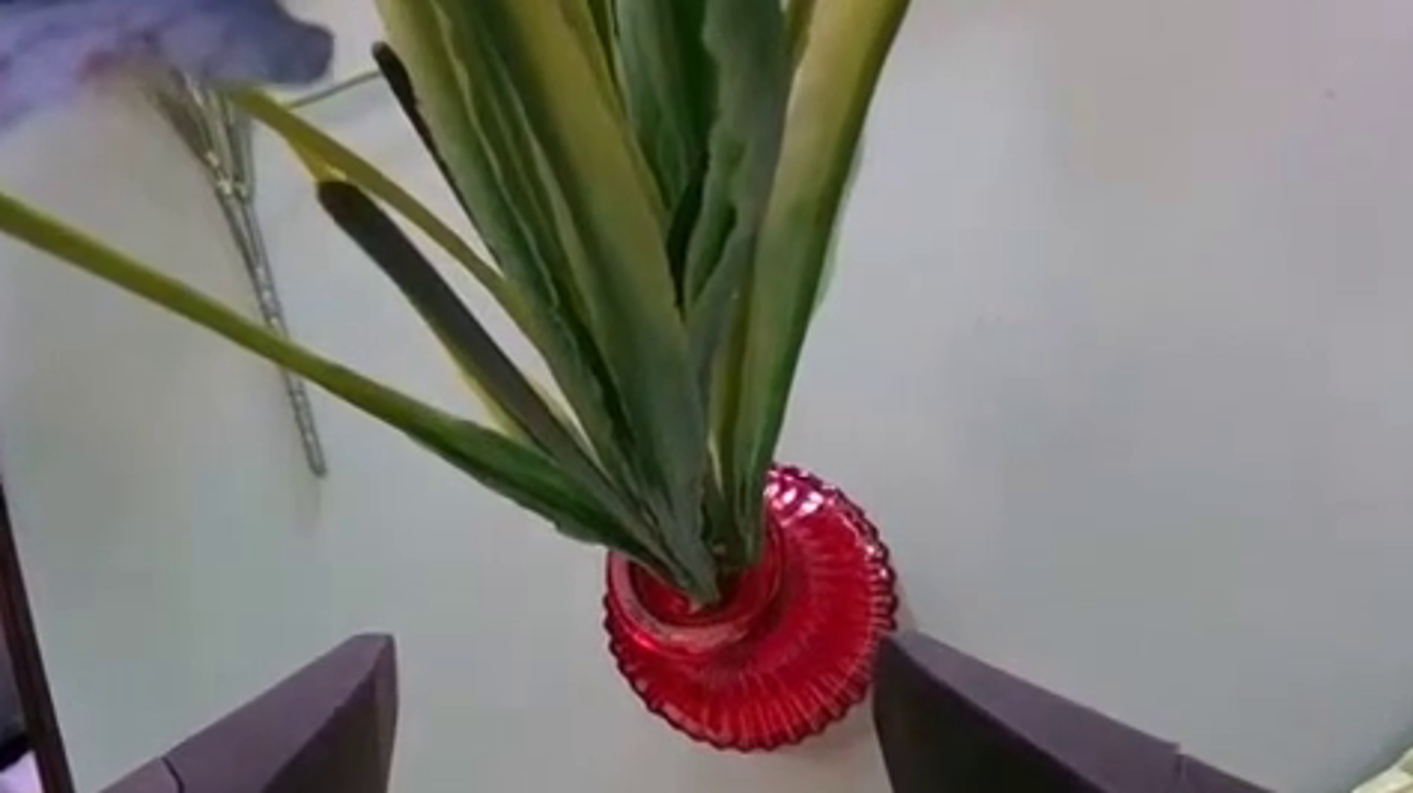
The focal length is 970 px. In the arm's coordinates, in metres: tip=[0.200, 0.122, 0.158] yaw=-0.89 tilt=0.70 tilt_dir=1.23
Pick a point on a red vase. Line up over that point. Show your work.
Red vase: at (746, 666)
Where the gripper would land: (791, 706)
Offset right in the image ≈ -0.007 m
Offset up in the image ≈ 0.007 m
Image right, in the arm's axes = (cos(yaw), sin(yaw)) = (cos(-0.89), sin(-0.89)) = (0.629, -0.777)
Image up, in the arm's axes = (-sin(yaw), cos(yaw)) = (0.777, 0.629)
Move = offset right · image right + offset up · image up = -0.007 · (0.629, -0.777) + 0.007 · (0.777, 0.629) = (0.001, 0.010) m
New position = tip + move = (0.200, 0.122) + (0.001, 0.010) = (0.201, 0.132) m
Length of the move = √(0.001² + 0.010²) = 0.010 m
Lined up before moving (within 0.02 m)? 0.010 < 0.02, so yes
